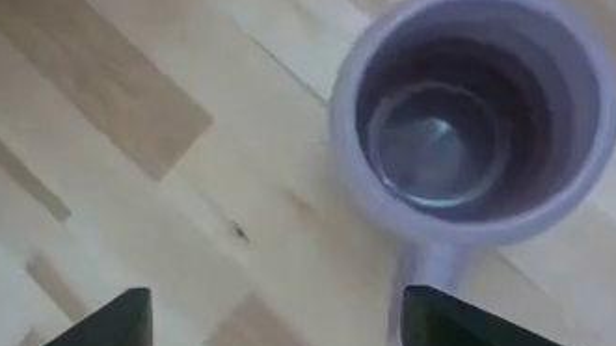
hand-frame displacement to the purple ribbed mug at column 475, row 99: Right: 10.7 centimeters, up: 0.3 centimeters, forward: 18.3 centimeters
